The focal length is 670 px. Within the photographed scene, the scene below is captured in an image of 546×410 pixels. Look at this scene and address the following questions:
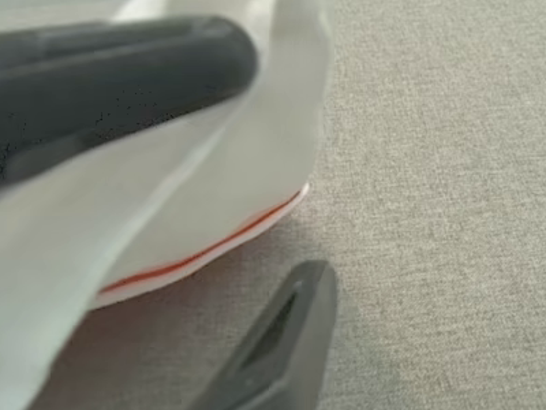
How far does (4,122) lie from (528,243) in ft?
0.589

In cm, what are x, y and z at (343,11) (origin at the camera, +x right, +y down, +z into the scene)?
(3.9, -10.6, 37.5)

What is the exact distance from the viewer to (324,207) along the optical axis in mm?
242

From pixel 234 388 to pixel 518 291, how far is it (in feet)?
0.457

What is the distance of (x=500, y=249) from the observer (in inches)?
8.39

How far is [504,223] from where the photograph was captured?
22.1 centimetres

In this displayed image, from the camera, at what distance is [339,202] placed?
0.242 meters

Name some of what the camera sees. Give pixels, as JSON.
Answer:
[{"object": "sleeve", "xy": [283, 110]}]

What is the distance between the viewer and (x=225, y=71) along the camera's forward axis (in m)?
0.084

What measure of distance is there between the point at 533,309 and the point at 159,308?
0.114 m

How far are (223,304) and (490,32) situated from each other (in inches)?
8.13

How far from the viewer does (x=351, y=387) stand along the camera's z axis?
186 millimetres

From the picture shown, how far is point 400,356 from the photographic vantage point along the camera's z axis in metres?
0.191

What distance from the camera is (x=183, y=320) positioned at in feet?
0.703

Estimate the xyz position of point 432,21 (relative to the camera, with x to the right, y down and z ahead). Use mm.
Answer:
(83, -98, 351)
